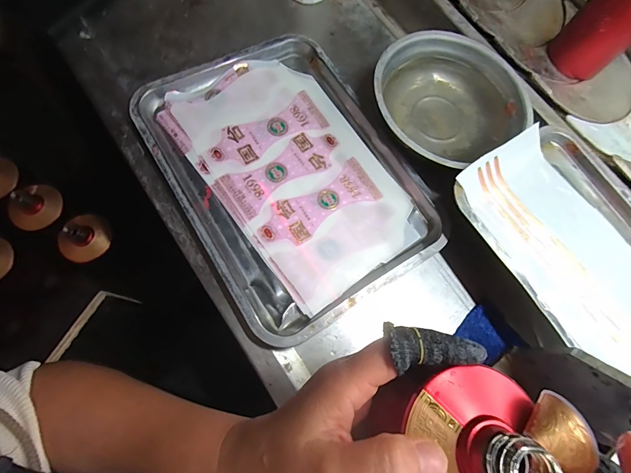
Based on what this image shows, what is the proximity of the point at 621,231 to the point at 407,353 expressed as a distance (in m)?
0.371

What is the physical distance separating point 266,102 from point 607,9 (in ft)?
1.449

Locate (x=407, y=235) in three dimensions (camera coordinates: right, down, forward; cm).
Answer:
(10.9, -0.1, 38.9)

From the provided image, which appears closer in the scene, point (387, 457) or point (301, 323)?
point (387, 457)

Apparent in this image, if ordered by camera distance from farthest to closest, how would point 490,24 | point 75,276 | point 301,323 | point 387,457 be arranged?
point 75,276 → point 490,24 → point 301,323 → point 387,457

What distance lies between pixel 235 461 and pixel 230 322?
6.34 inches

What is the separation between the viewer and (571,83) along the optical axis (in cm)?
47.9

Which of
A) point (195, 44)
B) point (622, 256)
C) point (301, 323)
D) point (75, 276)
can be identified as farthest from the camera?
point (75, 276)

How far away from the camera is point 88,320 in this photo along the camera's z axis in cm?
41.8

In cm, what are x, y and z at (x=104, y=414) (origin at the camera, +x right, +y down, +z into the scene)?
(-14.6, 12.3, 22.7)

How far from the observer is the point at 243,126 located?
0.408 m

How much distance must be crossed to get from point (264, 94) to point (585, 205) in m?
0.411

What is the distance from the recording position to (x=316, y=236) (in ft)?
1.228

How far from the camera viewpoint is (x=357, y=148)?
1.368ft

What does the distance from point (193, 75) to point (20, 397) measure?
14.41 inches

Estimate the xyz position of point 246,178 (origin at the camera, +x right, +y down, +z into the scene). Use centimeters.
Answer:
(-8.1, -6.8, 38.6)

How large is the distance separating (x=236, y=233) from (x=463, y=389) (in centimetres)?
26.8

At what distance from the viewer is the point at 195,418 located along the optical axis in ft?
0.710

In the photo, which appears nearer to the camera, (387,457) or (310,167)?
(387,457)

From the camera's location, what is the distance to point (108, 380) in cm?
25.8

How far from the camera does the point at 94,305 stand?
1.372 ft

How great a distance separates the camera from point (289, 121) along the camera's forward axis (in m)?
0.420

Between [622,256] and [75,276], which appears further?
[75,276]
